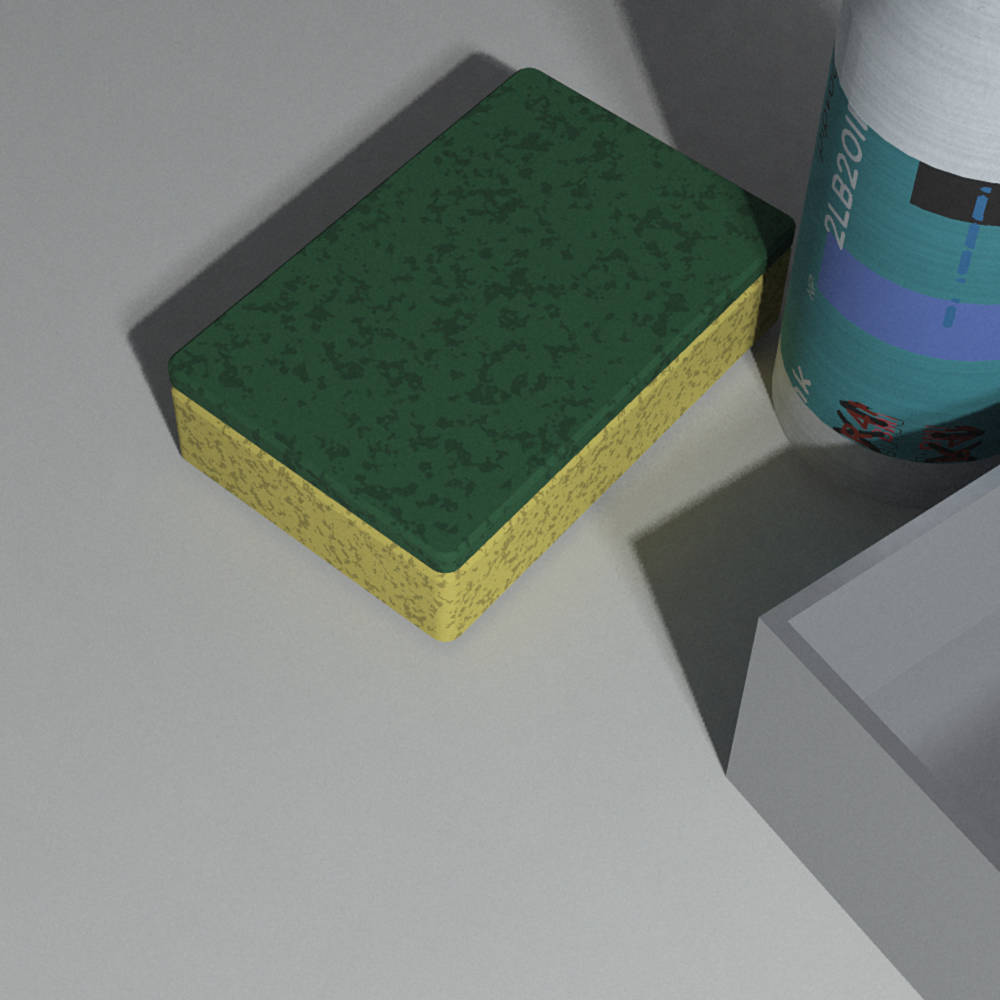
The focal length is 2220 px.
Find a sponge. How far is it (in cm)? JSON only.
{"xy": [481, 347], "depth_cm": 42.1}
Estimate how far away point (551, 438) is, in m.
0.408
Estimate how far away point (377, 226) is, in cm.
43.9
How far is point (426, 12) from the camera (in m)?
0.520
